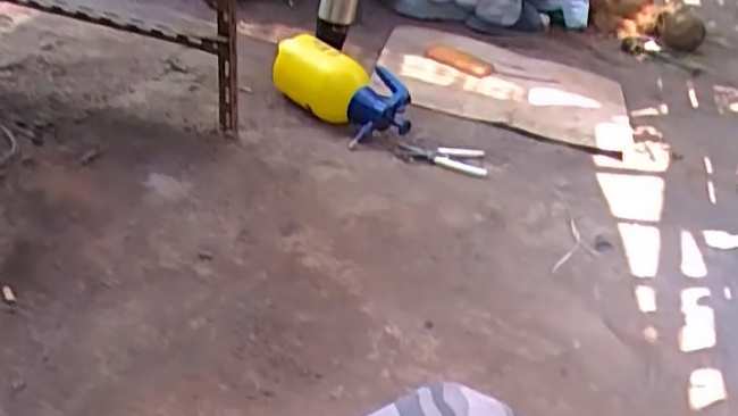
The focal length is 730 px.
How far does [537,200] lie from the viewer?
4.138 feet

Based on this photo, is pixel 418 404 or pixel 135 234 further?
pixel 135 234

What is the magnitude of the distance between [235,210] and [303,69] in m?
0.45

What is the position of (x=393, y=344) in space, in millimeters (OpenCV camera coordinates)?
(32, 181, 961)

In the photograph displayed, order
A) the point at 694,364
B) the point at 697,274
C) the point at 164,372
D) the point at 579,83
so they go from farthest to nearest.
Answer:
the point at 579,83, the point at 697,274, the point at 694,364, the point at 164,372

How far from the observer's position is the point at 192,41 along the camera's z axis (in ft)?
4.28

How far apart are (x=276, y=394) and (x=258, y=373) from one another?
0.04 metres

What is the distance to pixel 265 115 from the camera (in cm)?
143.0

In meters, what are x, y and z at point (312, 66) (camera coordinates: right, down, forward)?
(-0.113, -0.283, 1.457)

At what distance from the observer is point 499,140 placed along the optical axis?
1.45m

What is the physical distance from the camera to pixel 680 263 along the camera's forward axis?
1.17 metres

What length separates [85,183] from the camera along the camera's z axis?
45.20 inches

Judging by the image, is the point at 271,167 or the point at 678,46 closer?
the point at 271,167

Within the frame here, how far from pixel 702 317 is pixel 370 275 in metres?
0.50

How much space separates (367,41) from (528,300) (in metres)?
0.91

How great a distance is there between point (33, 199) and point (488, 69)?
1.08 m

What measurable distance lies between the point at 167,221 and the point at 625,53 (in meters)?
1.42

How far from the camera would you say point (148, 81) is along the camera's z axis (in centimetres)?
144.4

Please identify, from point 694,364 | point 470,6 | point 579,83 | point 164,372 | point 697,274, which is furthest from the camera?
point 470,6

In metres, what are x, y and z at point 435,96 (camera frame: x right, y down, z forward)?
(0.138, -0.232, 1.507)

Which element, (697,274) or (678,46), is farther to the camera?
(678,46)

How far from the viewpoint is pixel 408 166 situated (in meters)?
1.34

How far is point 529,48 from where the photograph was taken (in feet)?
6.43
